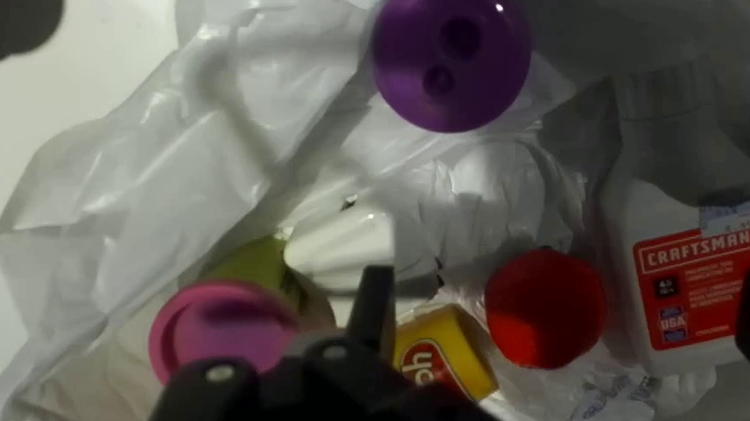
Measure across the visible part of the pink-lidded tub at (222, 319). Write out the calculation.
True size ≈ 4.7 cm
Edge pixels: (149, 337), (296, 318)
Apparent size = √((296 − 149)² + (337 − 318)²) = 148 px
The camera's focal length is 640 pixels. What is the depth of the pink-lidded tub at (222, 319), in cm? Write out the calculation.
Distance from the camera = focal length × true size / apparent size = 640 × 4.7 / 148 = 20.3 cm
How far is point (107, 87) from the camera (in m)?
0.235
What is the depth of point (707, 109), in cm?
21.2
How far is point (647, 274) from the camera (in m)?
0.225
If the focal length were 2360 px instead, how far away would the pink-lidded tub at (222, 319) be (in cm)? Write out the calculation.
Distance from the camera = focal length × true size / apparent size = 2360 × 4.7 / 148 = 74.9 cm
